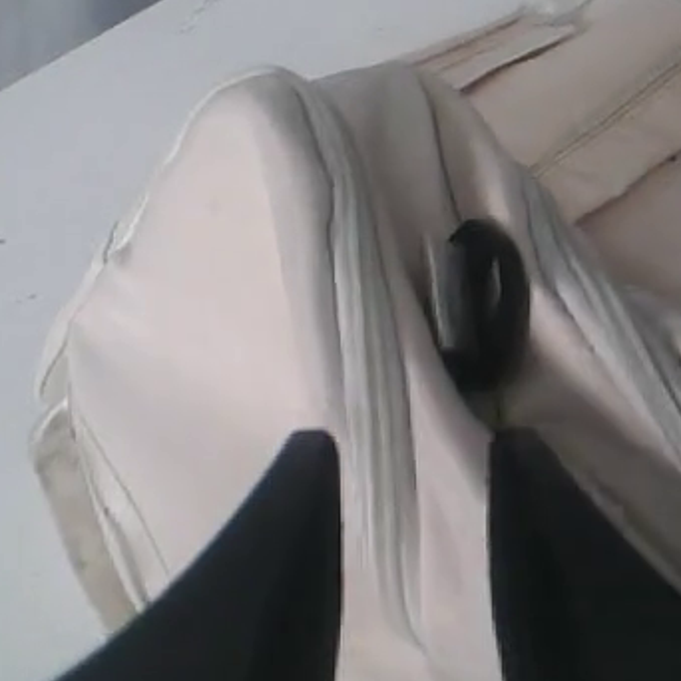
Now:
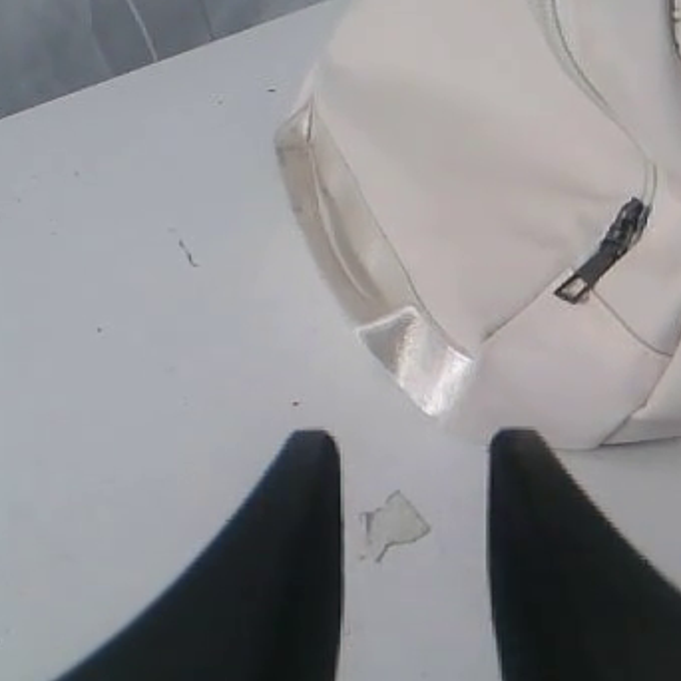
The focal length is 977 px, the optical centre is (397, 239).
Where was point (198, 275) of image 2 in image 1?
out of view
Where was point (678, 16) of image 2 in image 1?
out of view
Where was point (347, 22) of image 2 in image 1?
[102, 310]
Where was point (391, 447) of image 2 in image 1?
out of view
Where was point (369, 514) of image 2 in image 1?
out of view
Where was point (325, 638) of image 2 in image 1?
on the gripper
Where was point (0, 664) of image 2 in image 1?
out of view
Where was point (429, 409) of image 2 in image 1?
out of view
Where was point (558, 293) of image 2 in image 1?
out of view
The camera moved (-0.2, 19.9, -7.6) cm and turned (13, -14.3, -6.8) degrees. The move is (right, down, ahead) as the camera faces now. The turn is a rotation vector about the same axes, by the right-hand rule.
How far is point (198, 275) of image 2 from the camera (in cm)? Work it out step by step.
Same point in image 1: out of view, so can't triangulate
Depth by eye: about 45.8 cm
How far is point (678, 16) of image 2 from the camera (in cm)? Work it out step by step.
Same point in image 1: out of view, so can't triangulate
Depth by eye: about 23.9 cm
